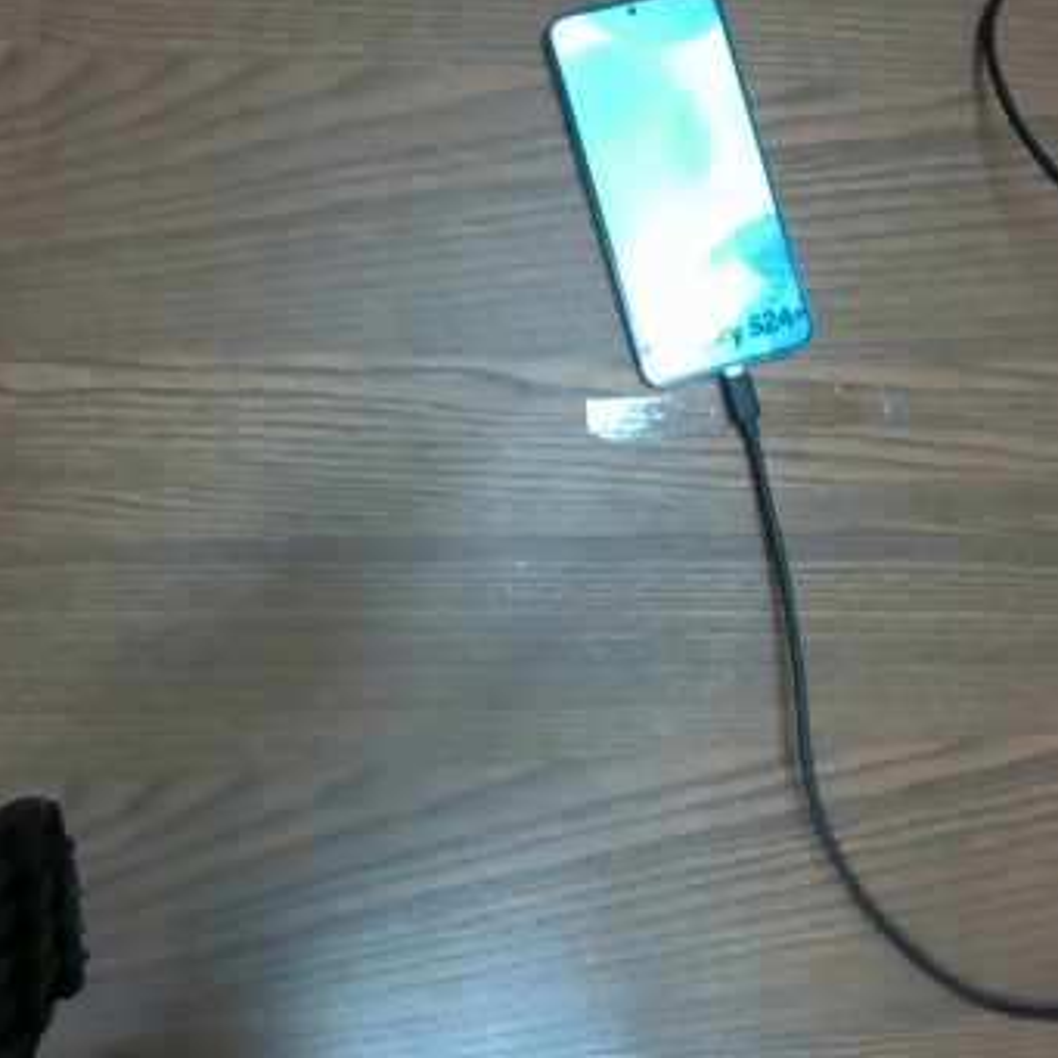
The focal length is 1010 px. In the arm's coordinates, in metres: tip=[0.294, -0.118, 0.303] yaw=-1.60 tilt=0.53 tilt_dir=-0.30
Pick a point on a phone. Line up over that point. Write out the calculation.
Phone: pixel (640, 51)
Spot straight below the gripper: (437, 622)
Offset right in the picture ≈ 0.077 m
Offset up in the picture ≈ 0.234 m
Picture right, in the arm's axes = (cos(yaw), sin(yaw)) = (cos(-1.60), sin(-1.60)) = (-0.029, -1.000)
Picture up, in the arm's axes = (-sin(yaw), cos(yaw)) = (1.000, -0.029)
Move = offset right × picture right + offset up × picture up = 0.077 × (-0.029, -1.000) + 0.234 × (1.000, -0.029) = (0.232, -0.084) m
Goal = tip + move = (0.294, -0.118) + (0.232, -0.084) = (0.526, -0.202) m
Length of the move = √(0.232² + (-0.084)²) = 0.247 m
Lined up to begin with (within 0.02 m)? 0.247 ≥ 0.02, so no
